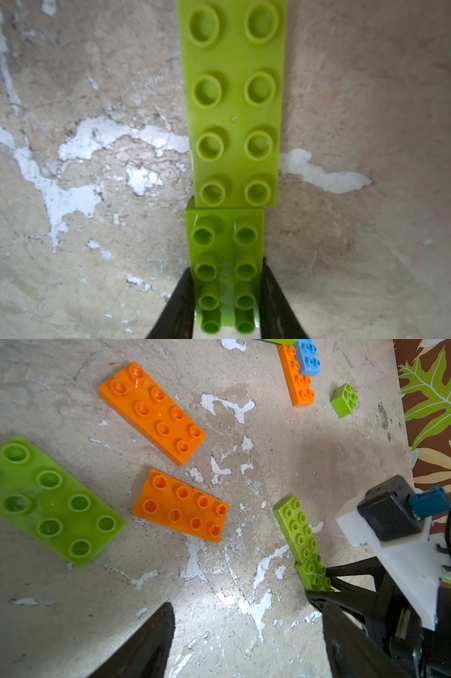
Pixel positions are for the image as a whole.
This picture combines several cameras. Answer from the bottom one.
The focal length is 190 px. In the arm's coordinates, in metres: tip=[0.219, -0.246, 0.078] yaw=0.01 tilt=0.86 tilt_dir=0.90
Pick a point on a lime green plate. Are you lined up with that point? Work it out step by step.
Lime green plate: pixel (46, 500)
Going straight down, the gripper lands at: (199, 586)
Offset right in the image ≈ -0.088 m
Offset up in the image ≈ 0.053 m
Image right, in the arm's axes = (cos(yaw), sin(yaw)) = (cos(0.01), sin(0.01)) = (1.000, 0.010)
Image up, in the arm's axes = (-sin(yaw), cos(yaw)) = (-0.010, 1.000)
Move = offset right × image right + offset up × image up = -0.088 × (1.000, 0.010) + 0.053 × (-0.010, 1.000) = (-0.089, 0.052) m
New position = tip + move = (0.219, -0.246) + (-0.089, 0.052) = (0.130, -0.194) m
Length of the move = √((-0.089)² + 0.052²) = 0.103 m
Lined up (within 0.02 m)? 0.103 ≥ 0.02, so no
